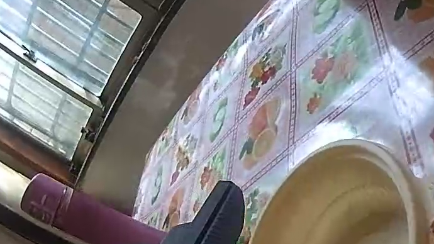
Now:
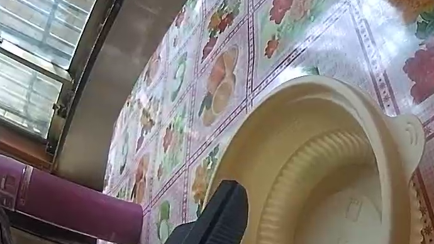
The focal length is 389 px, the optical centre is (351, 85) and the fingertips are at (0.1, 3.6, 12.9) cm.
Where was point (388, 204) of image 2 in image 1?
out of view
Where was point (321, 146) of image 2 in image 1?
[355, 197]
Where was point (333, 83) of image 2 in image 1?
[371, 146]
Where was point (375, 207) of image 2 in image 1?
out of view
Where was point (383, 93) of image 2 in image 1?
[413, 155]
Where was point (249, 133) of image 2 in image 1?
[293, 184]
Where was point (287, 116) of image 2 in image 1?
[328, 171]
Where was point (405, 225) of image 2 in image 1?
out of view
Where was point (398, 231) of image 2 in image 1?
out of view
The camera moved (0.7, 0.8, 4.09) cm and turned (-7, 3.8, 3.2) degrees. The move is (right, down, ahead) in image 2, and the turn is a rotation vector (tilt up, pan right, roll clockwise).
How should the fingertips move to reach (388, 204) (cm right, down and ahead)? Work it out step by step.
Match in image 1: out of view, so can't triangulate
Depth by eye: about 11.5 cm
Right of the camera: about 1.1 cm
Down from the camera: about 3.7 cm
Offset = (right, down, depth) - fingertips = (1.1, 3.7, 11.5) - (0.1, 3.6, 12.9) = (1.0, 0.1, -1.4) cm
If I closed now, would that point be between the fingertips? yes
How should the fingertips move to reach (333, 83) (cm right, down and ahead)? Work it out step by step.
Match in image 1: (371, 146)
Lens distortion: too large to triangulate
Depth by eye: about 16.1 cm
Right of the camera = (x - centre x) * depth / focal length = (333 - 351) * 16.1 / 389 = -0.7 cm
Down from the camera = (y - centre y) * depth / focal length = (83 - 85) * 16.1 / 389 = -0.1 cm
Offset = (right, down, depth) - fingertips = (-0.7, -0.1, 16.1) - (0.1, 3.6, 12.9) = (-0.8, -3.7, 3.2) cm
If I closed now, would that point be between the fingertips? no
